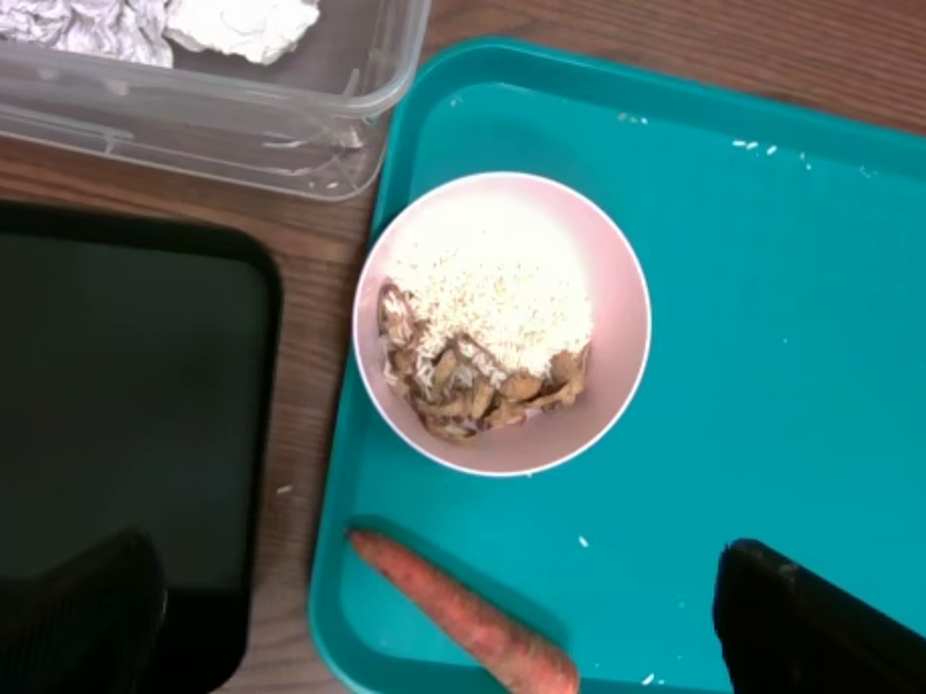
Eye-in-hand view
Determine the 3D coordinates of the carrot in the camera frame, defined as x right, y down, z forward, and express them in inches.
(1.3, 5.7, 11.2)
